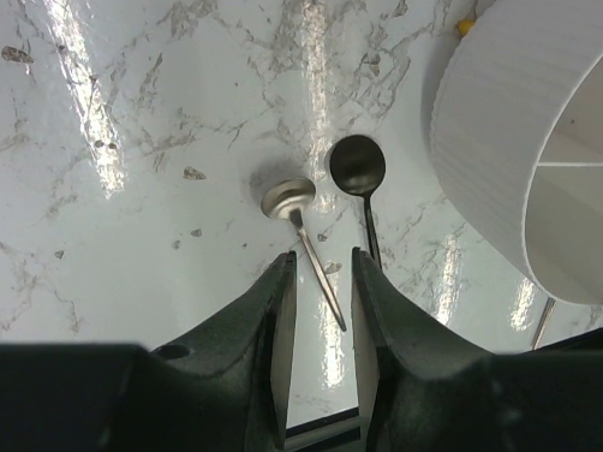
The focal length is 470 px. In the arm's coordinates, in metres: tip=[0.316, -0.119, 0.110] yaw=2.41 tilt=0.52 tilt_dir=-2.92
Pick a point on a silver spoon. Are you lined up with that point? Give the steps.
Silver spoon: pixel (285, 201)
Where the gripper would land: (260, 153)
Error right in the picture ~ 0.009 m
Error up in the picture ~ -0.023 m
Picture right, in the arm's axes = (cos(yaw), sin(yaw)) = (cos(2.41), sin(2.41)) = (-0.744, 0.668)
Picture up, in the arm's axes = (-sin(yaw), cos(yaw)) = (-0.668, -0.744)
Move = error right * picture right + error up * picture up = 0.009 * (-0.744, 0.668) + (-0.023) * (-0.668, -0.744) = (0.009, 0.023) m
New position = tip + move = (0.316, -0.119) + (0.009, 0.023) = (0.325, -0.096) m
Distance to move = sqrt(0.009**2 + 0.023**2) = 0.025 m
Lined up (within 0.02 m)? 0.025 >= 0.02, so no
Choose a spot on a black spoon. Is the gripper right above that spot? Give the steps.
Black spoon: pixel (357, 161)
Where the gripper would land: (260, 153)
Error right in the picture ~ 0.049 m
Error up in the picture ~ -0.008 m
Picture right, in the arm's axes = (cos(yaw), sin(yaw)) = (cos(2.41), sin(2.41)) = (-0.744, 0.668)
Picture up, in the arm's axes = (-sin(yaw), cos(yaw)) = (-0.668, -0.744)
Move = error right * picture right + error up * picture up = 0.049 * (-0.744, 0.668) + (-0.008) * (-0.668, -0.744) = (-0.031, 0.039) m
New position = tip + move = (0.316, -0.119) + (-0.031, 0.039) = (0.285, -0.080) m
Distance to move = sqrt((-0.031)**2 + 0.039**2) = 0.050 m
Lined up (within 0.02 m)? 0.050 >= 0.02, so no
